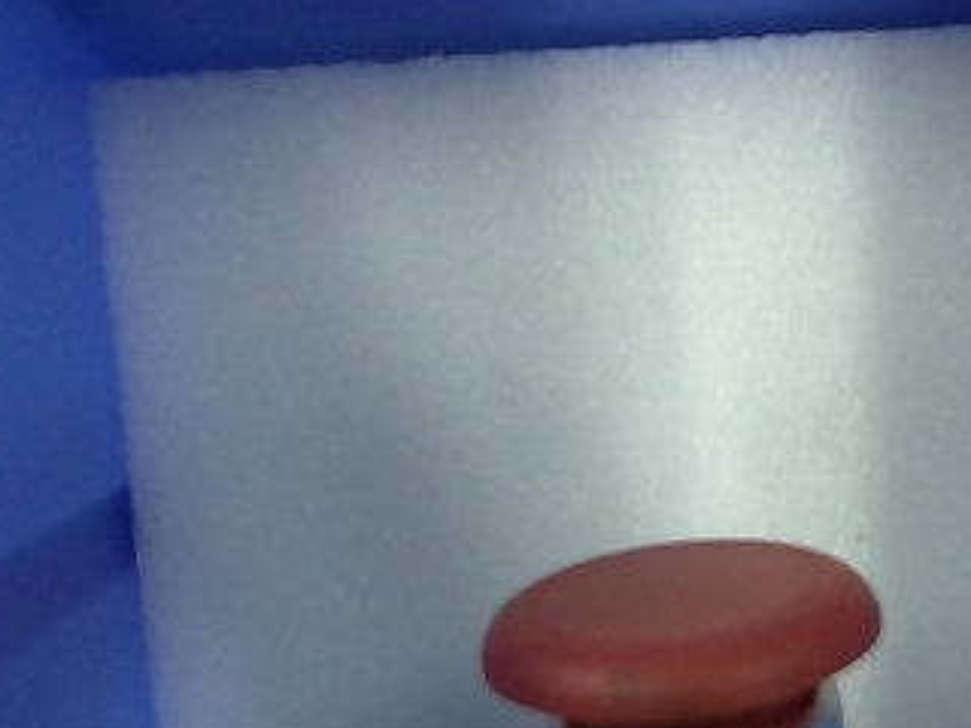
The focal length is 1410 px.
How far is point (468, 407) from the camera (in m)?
0.188
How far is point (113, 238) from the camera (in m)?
0.185
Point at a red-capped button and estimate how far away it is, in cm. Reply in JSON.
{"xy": [684, 653], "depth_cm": 13.6}
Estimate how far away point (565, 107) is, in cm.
18.2
